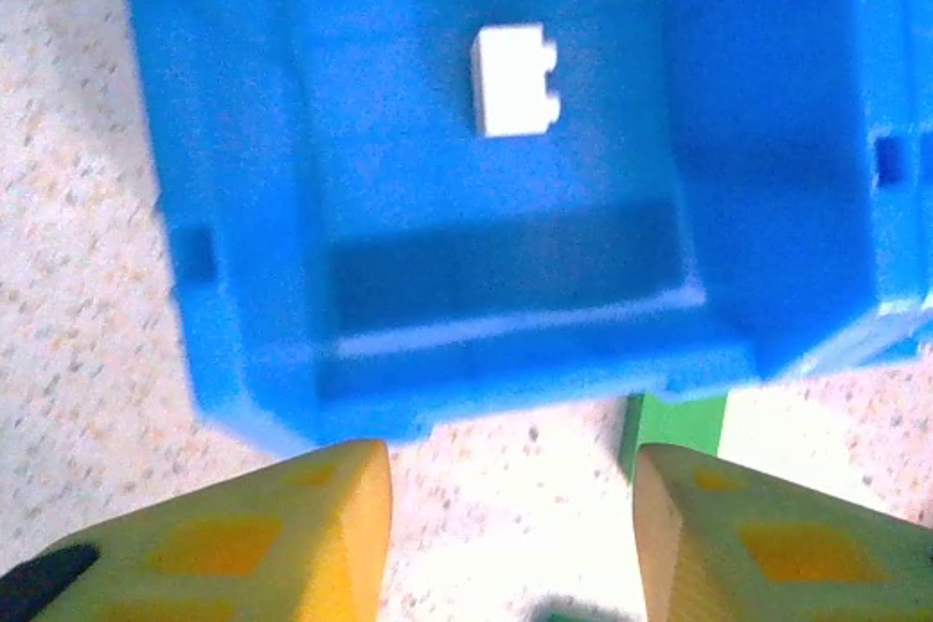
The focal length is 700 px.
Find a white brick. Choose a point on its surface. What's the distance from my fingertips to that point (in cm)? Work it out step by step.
Where the fingertips would meet: at (510, 479), depth: about 9.3 cm
White brick: at (515, 81), depth: about 21.2 cm
Ahead = object depth - fingertip depth = 21.2 - 9.3 = 11.9 cm
Right of the fingertips: about 0.3 cm
Down from the fingertips: about -7.7 cm
Total distance = sqrt(ahead^2 + right^2 + down^2) = sqrt(11.9^2 + 0.3^2 + (-7.7)^2) = 14.2 cm
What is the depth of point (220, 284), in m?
0.133
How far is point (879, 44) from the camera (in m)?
0.142
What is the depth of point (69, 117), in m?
0.232
